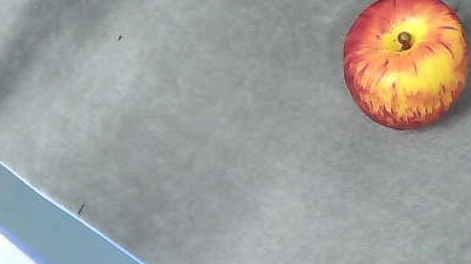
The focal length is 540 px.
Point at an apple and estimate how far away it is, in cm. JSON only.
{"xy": [407, 59], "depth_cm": 29.7}
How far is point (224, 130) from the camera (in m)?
0.412
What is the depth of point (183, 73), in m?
0.445
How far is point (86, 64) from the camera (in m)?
0.496
